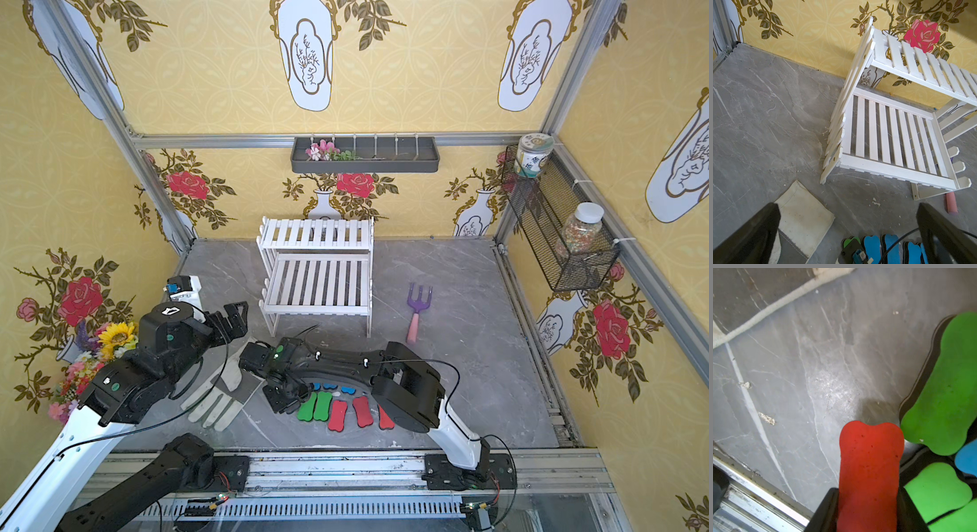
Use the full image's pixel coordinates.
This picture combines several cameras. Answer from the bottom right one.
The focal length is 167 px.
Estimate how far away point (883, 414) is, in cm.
12.0
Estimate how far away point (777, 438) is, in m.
0.140
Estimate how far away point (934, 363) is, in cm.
8.7
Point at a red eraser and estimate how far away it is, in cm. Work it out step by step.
Location: (869, 457)
Edges: (839, 484), (898, 486)
Apparent span = √((898 - 839)² + (486 - 484)²) = 59 px
Real span ≈ 3.2 cm
Depth = focal length · real span / apparent span = 167 · 3.2 / 59 = 9.1 cm
